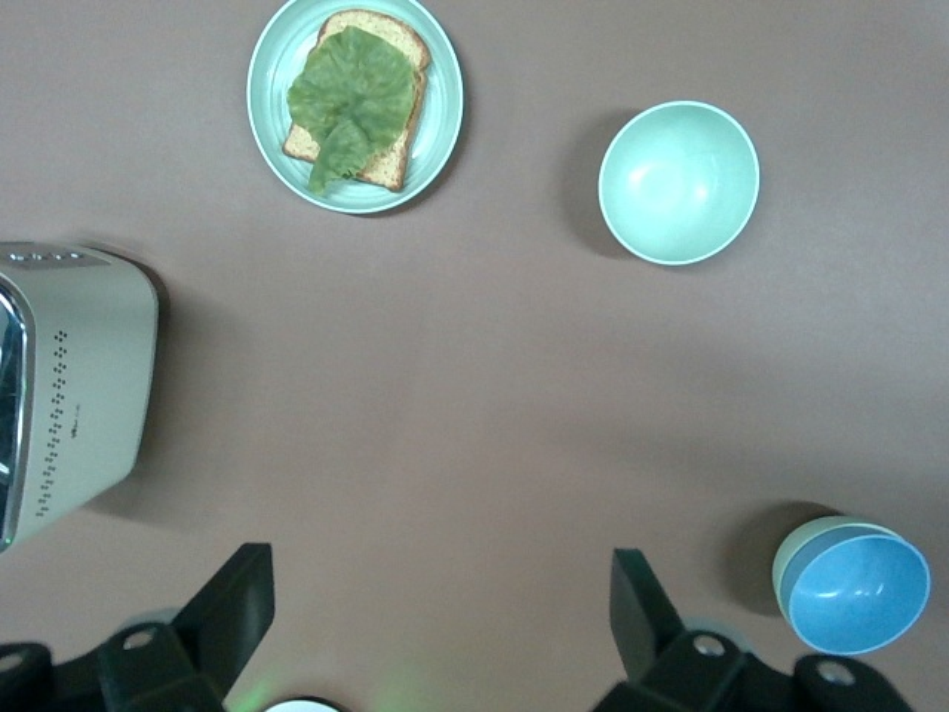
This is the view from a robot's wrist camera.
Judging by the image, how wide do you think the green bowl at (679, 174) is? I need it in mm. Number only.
133
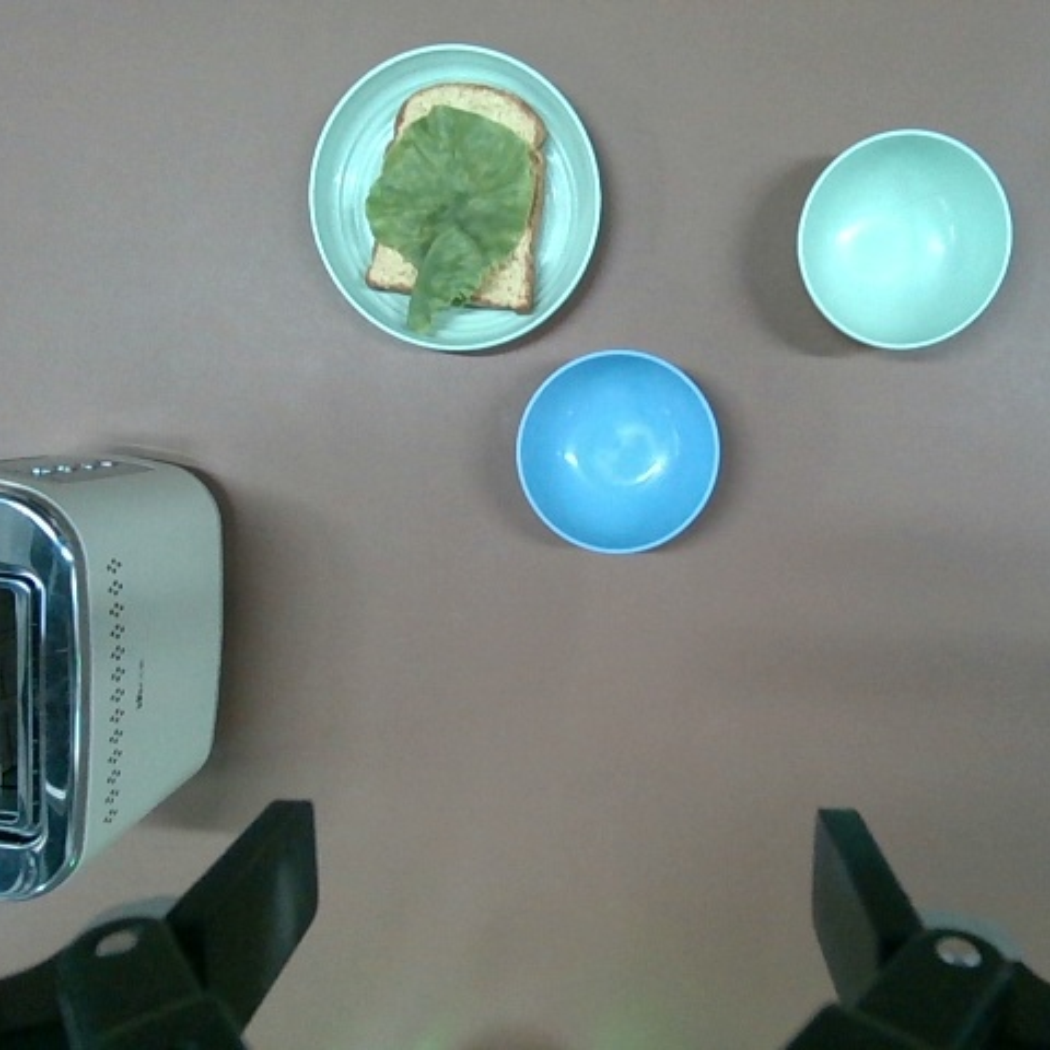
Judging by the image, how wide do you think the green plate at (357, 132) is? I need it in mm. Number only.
199
